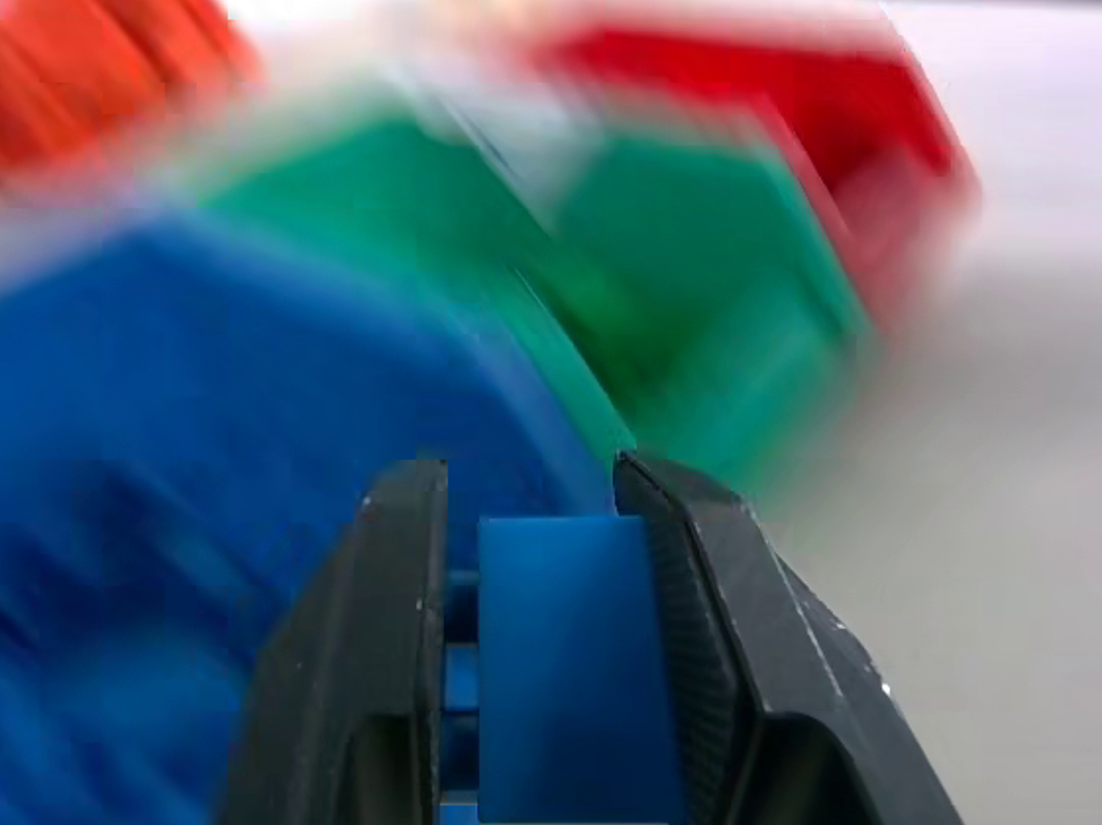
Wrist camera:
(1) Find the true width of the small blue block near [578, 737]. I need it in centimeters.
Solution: Approx. 1.7 centimeters
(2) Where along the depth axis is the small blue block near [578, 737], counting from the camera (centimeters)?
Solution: Approx. 7.0 centimeters
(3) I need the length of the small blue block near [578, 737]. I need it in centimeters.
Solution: Approx. 2.9 centimeters
